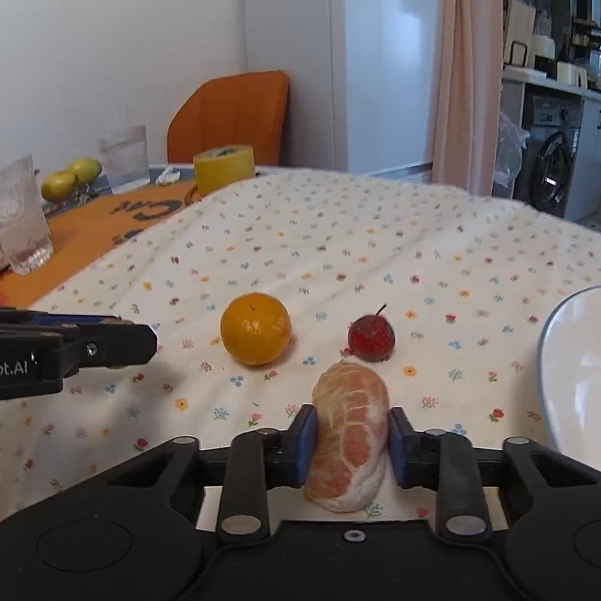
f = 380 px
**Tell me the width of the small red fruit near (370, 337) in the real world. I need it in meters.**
0.026 m

